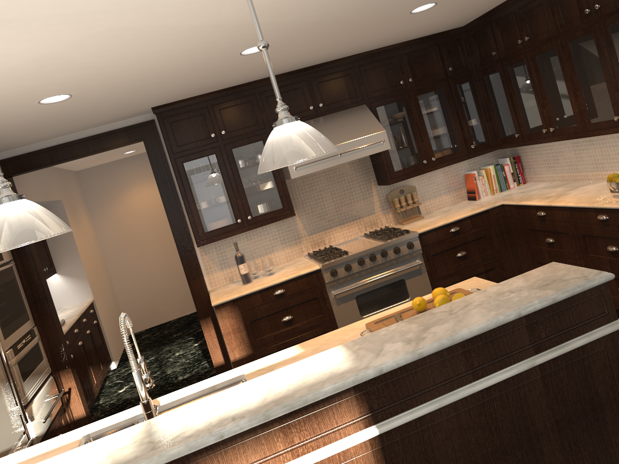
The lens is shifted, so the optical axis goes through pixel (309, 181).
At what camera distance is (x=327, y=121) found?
4.81 m

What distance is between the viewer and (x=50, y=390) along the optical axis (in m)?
4.21

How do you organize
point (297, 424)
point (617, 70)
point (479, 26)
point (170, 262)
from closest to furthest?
point (297, 424)
point (617, 70)
point (479, 26)
point (170, 262)

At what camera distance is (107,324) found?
268 inches

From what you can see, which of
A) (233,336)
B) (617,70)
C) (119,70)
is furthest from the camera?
(233,336)

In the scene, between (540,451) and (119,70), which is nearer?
(540,451)

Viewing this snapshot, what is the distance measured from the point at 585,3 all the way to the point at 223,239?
3467 mm

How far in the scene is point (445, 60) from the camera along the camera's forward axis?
5143 millimetres

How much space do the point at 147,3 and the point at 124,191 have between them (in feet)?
21.0

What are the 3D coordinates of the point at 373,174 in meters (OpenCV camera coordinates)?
(0.63, -0.07, 5.27)

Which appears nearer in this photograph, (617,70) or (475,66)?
(617,70)

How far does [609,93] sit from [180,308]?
6609mm

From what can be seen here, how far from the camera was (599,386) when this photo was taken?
6.46ft

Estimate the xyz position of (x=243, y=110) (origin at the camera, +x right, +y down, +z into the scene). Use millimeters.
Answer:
(-578, -624, 4705)

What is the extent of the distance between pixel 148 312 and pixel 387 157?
5005 millimetres

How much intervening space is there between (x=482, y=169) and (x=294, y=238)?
6.76 feet

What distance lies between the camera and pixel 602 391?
197 cm

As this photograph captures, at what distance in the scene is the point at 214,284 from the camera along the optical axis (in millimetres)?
4901

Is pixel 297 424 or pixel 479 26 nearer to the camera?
pixel 297 424

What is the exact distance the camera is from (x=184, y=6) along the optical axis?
90.5 inches

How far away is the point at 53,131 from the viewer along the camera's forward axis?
4.26 metres

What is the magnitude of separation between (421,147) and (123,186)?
4941 millimetres

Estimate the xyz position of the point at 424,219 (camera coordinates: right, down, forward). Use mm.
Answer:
(1113, 364, 5185)
